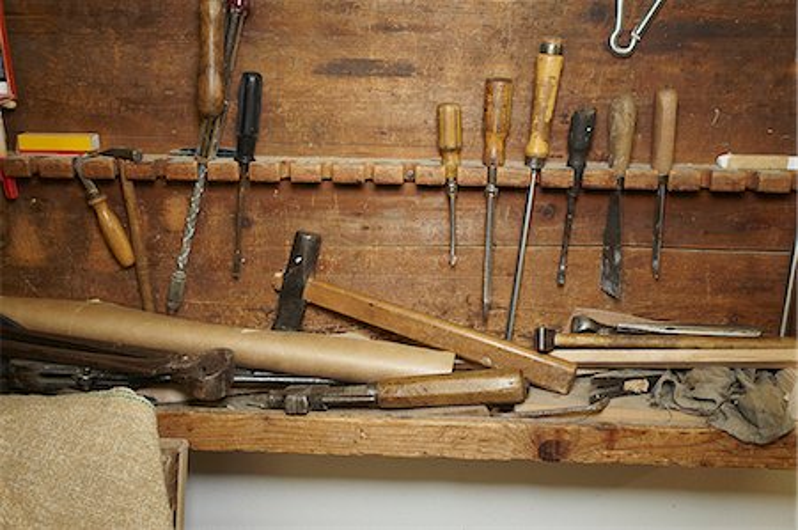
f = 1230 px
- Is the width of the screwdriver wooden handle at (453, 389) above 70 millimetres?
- no
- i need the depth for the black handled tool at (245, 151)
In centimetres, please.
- roughly 128.7 centimetres
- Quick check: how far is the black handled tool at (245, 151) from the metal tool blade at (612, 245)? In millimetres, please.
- roughly 401 millimetres
